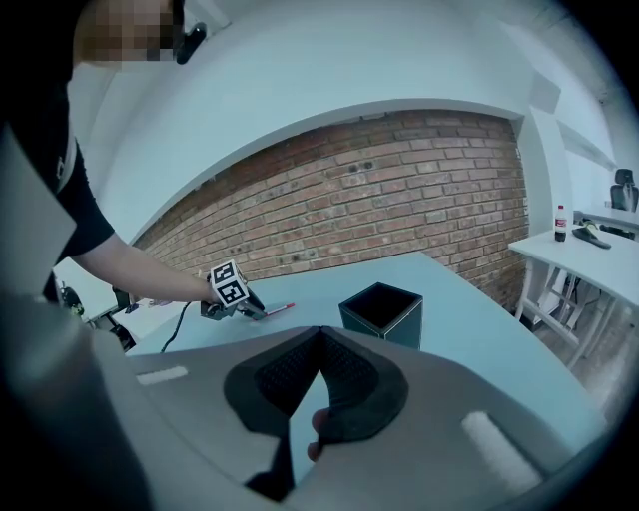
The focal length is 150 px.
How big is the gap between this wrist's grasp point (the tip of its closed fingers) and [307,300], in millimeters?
382

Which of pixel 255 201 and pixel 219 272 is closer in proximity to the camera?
pixel 219 272

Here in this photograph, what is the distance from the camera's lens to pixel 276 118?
0.474 meters

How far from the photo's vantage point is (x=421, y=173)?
55.1 cm

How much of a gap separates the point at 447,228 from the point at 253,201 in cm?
96.7

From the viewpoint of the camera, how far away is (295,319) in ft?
1.255

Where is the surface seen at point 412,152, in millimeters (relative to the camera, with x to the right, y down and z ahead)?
(401, -452, 534)

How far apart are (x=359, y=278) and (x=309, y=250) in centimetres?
30.5

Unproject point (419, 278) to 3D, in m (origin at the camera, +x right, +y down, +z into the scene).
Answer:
(0.297, 0.075, 0.411)

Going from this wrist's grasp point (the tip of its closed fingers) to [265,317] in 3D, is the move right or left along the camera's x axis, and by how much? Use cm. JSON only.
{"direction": "left", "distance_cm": 16.6}

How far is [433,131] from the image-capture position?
480 millimetres

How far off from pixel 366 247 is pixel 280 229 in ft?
1.408

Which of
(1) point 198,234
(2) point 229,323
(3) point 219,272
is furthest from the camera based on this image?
(1) point 198,234

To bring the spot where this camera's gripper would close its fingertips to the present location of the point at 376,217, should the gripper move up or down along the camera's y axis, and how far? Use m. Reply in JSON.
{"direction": "up", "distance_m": 0.219}

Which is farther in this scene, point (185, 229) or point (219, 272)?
point (185, 229)

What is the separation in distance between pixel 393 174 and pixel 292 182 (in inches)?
18.17

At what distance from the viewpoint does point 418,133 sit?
0.501 meters

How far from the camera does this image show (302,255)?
0.745 m

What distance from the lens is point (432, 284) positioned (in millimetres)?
360

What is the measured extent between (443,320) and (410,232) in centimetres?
48.6

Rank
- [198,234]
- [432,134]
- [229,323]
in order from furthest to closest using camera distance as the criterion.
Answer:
[198,234] → [432,134] → [229,323]

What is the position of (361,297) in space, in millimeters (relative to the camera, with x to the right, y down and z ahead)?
(62, 68, 227)

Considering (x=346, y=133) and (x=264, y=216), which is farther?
(x=264, y=216)

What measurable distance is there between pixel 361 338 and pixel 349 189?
2.129ft

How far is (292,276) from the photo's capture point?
2.414 ft

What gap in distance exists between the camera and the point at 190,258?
0.902 m

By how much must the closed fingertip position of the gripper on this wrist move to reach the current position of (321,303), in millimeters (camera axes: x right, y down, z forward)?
(7, 94, 327)
